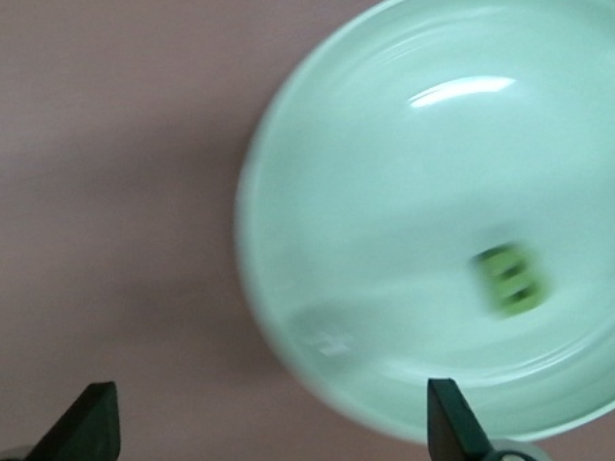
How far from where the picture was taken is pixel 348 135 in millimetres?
221

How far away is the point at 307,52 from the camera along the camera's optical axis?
21.7 centimetres

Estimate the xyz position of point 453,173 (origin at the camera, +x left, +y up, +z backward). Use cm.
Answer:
(-6.3, 2.4, -22.3)

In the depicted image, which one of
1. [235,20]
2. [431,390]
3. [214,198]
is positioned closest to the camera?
[431,390]

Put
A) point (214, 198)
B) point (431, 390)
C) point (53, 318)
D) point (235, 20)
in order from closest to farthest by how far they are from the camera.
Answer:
1. point (431, 390)
2. point (235, 20)
3. point (214, 198)
4. point (53, 318)

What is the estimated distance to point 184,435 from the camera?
0.274 metres

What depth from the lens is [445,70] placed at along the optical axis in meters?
0.211

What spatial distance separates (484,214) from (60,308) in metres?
0.206

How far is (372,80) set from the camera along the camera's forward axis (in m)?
0.213

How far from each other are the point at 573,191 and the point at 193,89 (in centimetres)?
16.9

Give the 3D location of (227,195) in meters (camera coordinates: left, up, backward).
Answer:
(0.036, 0.016, -0.236)

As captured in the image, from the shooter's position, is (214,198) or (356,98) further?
(214,198)

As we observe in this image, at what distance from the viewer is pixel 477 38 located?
0.671ft

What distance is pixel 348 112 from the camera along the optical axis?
0.714 ft

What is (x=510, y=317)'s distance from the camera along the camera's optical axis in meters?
0.240

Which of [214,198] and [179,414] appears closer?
[214,198]

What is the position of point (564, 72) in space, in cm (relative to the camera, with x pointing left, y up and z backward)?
(-10.4, 6.4, -20.6)

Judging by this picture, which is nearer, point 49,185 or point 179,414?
point 49,185

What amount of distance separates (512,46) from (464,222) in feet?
0.247

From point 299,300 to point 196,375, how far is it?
0.070 meters

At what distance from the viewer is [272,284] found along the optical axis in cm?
23.2

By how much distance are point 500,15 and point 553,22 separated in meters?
0.020

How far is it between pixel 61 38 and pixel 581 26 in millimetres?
214
